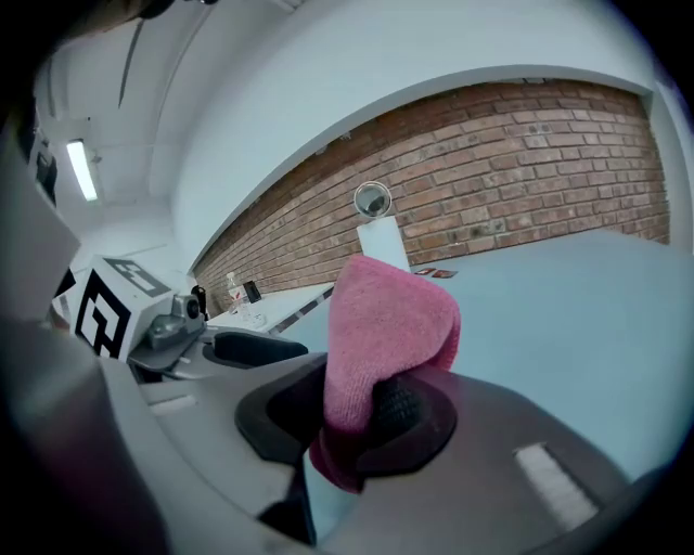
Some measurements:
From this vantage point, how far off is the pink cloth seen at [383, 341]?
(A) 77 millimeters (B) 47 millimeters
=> (A) 77 millimeters
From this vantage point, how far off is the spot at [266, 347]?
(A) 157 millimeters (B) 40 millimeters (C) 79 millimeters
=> (A) 157 millimeters
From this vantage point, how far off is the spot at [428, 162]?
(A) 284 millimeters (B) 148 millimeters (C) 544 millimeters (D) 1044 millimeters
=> (C) 544 millimeters
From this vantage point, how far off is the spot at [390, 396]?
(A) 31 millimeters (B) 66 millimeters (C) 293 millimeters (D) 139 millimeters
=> (B) 66 millimeters
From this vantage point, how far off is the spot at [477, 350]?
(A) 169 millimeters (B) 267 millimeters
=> (A) 169 millimeters
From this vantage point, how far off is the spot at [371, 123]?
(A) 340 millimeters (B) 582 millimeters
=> (B) 582 millimeters
